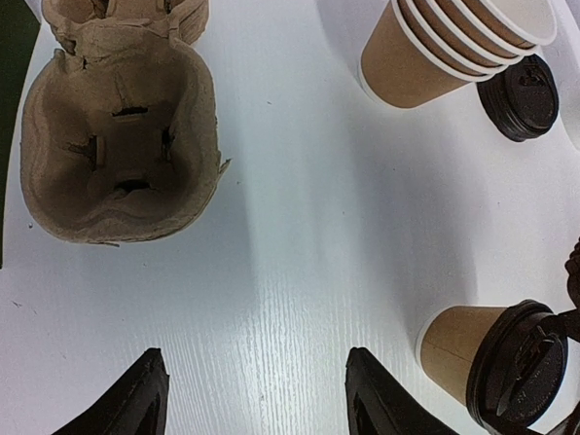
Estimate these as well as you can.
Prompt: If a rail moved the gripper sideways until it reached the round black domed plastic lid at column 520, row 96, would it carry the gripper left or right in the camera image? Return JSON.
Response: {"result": "right"}

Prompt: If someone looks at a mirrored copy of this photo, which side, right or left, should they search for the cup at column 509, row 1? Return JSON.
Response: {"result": "left"}

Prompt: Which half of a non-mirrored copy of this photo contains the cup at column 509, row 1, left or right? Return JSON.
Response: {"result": "right"}

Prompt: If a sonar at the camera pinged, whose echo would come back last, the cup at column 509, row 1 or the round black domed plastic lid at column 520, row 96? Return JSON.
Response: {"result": "the round black domed plastic lid"}

